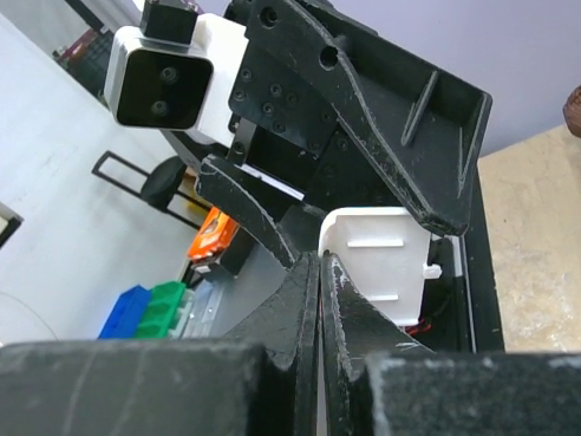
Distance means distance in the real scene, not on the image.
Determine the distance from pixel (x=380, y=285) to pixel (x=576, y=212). 0.5 m or so.
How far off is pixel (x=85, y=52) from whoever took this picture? 2.6 m or so.
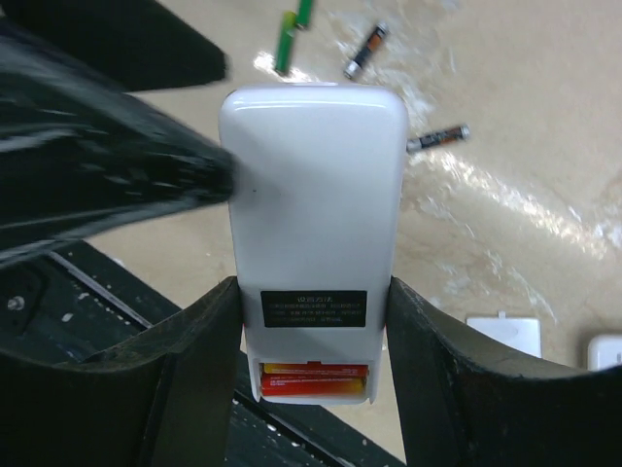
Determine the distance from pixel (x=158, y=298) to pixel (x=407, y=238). 0.2 m or so.
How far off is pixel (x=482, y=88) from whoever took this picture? 0.3 m or so.
